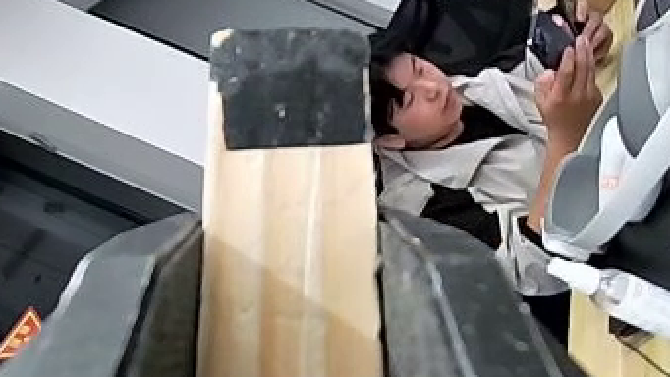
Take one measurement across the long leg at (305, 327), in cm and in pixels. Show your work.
Real size ~ 2.6 cm
Opposite edges: (201, 327), (380, 327)
Size in the image = 380 - 201 = 179 px
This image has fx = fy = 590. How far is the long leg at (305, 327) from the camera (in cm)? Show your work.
Distance = focal length * real size / size in the image = 590 * 2.6 / 179 = 8.6 cm
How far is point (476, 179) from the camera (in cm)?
107.6
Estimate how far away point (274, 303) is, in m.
0.09
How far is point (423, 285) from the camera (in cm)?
7.5
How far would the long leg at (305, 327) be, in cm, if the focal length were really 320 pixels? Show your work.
Distance = focal length * real size / size in the image = 320 * 2.6 / 179 = 4.6 cm
